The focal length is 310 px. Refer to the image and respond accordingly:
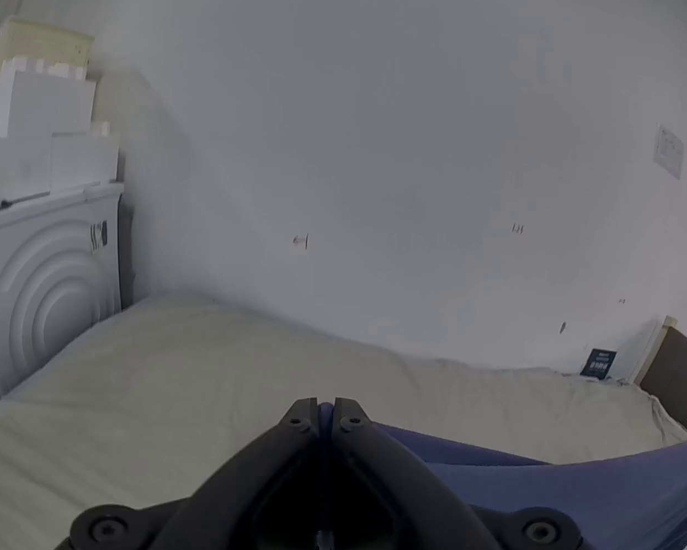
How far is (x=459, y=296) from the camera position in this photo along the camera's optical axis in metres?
0.952

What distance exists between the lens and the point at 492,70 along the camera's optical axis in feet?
2.367

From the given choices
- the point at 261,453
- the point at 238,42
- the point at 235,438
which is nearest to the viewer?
the point at 261,453

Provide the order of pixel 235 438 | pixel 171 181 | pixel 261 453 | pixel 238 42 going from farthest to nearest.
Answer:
pixel 171 181 → pixel 238 42 → pixel 235 438 → pixel 261 453

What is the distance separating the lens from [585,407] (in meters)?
0.780

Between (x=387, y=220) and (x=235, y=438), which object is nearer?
(x=235, y=438)

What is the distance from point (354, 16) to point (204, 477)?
1.139 m

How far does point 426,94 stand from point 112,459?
1094 millimetres

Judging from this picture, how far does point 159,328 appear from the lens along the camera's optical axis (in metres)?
0.739

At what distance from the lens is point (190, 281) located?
0.995 meters

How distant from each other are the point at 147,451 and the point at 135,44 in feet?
3.999

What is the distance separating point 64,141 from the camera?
0.551 m

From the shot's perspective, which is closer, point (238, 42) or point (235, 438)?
point (235, 438)

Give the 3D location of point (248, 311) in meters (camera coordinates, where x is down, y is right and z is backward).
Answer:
(0.118, -0.306, -0.975)

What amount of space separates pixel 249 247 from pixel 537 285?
0.949 m

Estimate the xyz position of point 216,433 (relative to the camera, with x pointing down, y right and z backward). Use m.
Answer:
(0.298, -0.234, -0.507)

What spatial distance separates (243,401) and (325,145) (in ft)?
2.271

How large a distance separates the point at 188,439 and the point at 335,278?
24.37 inches

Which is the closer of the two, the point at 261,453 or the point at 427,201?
the point at 261,453

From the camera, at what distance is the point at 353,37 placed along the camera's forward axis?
2.360 feet

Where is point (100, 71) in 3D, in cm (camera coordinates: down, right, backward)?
(-75.5, -89.2, -75.7)

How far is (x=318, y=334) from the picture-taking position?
38.47 inches

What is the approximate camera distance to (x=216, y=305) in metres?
0.945
